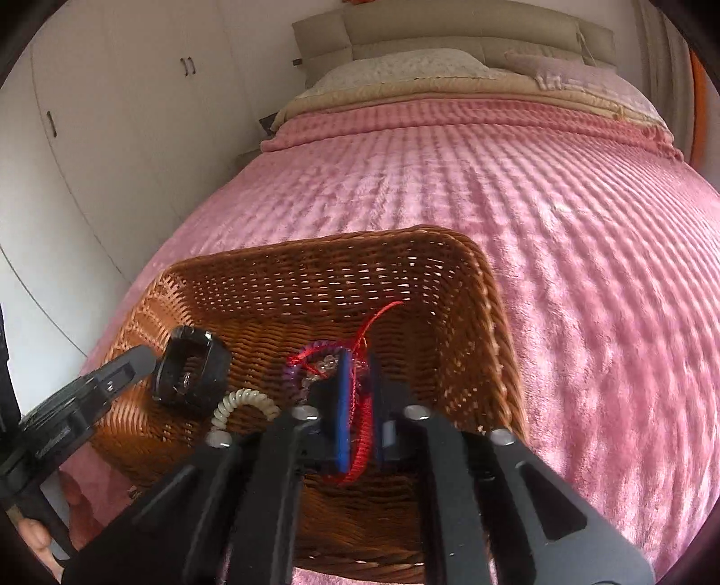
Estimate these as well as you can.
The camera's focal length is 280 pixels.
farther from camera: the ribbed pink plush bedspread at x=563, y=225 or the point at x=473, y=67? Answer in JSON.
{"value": "point at x=473, y=67"}

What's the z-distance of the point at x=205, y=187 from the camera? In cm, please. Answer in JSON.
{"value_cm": 122.4}

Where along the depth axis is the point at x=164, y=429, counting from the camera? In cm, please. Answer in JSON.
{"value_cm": 16.0}

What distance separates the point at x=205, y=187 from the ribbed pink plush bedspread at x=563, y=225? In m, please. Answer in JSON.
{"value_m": 1.504}

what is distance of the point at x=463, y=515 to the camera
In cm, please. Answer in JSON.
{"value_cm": 4.2}

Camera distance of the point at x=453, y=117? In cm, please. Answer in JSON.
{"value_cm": 60.7}

